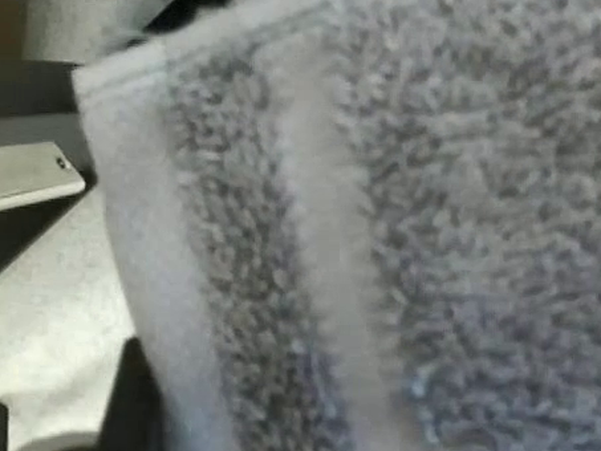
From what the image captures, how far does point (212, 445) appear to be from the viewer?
0.431ft

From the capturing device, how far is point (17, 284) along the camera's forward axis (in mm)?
318

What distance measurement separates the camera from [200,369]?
130 millimetres

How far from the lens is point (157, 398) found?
13.1 centimetres

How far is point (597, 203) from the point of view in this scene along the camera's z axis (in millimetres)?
127
